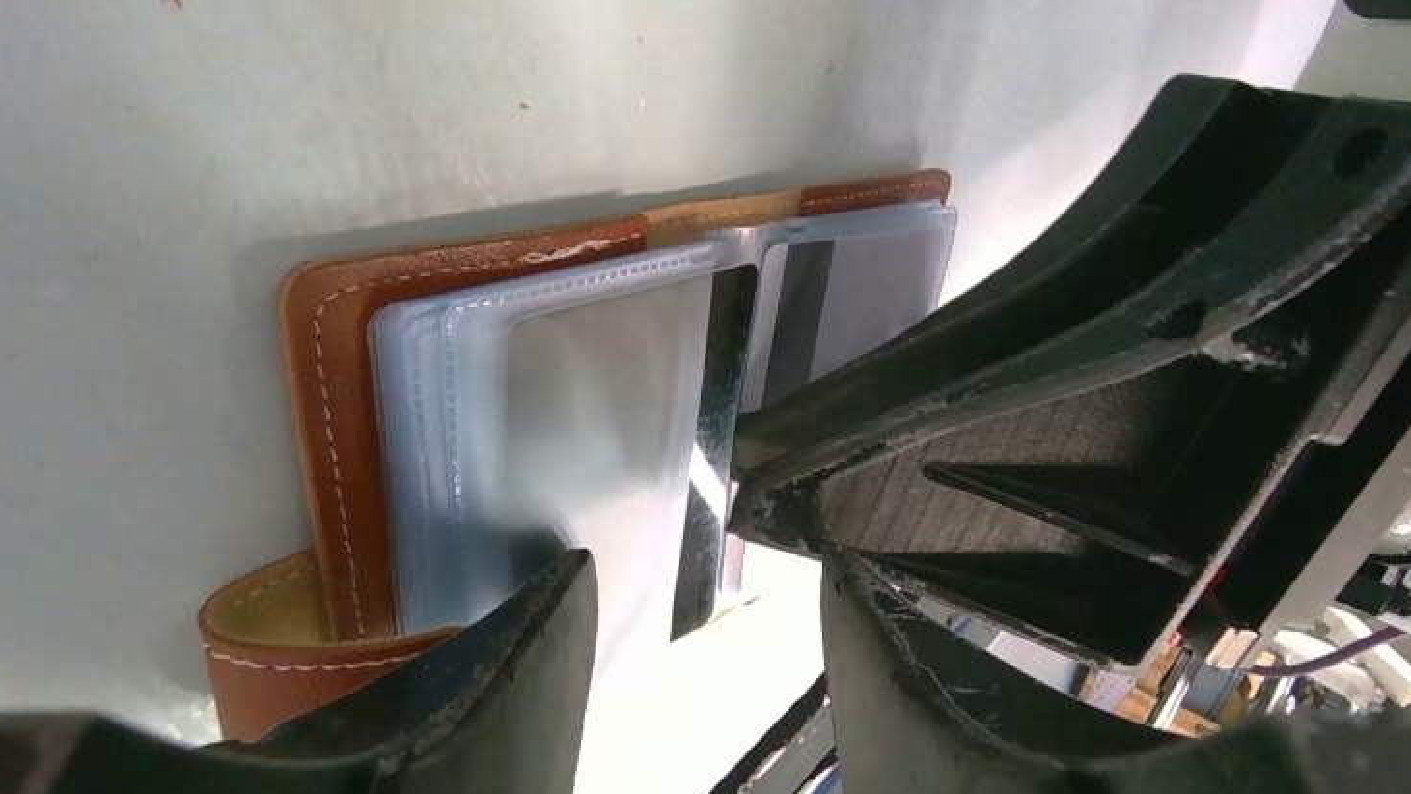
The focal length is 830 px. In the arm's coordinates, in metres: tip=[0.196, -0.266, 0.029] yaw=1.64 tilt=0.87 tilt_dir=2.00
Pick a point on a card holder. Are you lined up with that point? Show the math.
Card holder: pixel (255, 617)
Going straight down, the gripper lands at: (637, 524)
Offset right in the image: about -0.065 m
Offset up in the image: about 0.021 m (measured in the arm's xy plane; from this camera angle, the point appears below the landing spot)
Image right, in the arm's axes = (cos(yaw), sin(yaw)) = (cos(1.64), sin(1.64)) = (-0.069, 0.998)
Image up, in the arm's axes = (-sin(yaw), cos(yaw)) = (-0.998, -0.069)
Move = offset right * image right + offset up * image up = -0.065 * (-0.069, 0.998) + 0.021 * (-0.998, -0.069) = (-0.016, -0.066) m
New position = tip + move = (0.196, -0.266) + (-0.016, -0.066) = (0.180, -0.332) m
Length of the move = sqrt((-0.016)^2 + (-0.066)^2) = 0.068 m
Lined up (within 0.02 m)? 0.068 >= 0.02, so no
